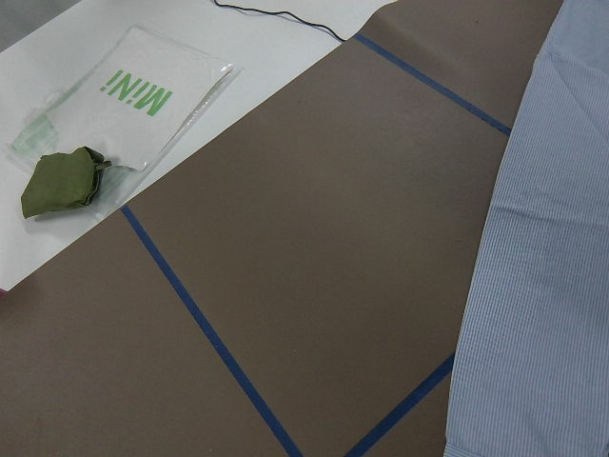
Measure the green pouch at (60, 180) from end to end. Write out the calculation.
Physical size ≈ 12.6 cm
Edge pixels: (26, 187), (102, 172)
Apparent size = √((102 − 26)² + (187 − 172)²) = 77 px
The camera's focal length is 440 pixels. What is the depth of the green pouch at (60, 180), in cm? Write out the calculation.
Depth = focal length × physical size / apparent size = 440 × 12.6 / 77 = 72.0 cm
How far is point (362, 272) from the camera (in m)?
0.465
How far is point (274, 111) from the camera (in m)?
0.596
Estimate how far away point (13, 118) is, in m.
0.857
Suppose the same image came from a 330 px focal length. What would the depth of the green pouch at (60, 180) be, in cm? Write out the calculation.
Depth = focal length × physical size / apparent size = 330 × 12.6 / 77 = 54.0 cm
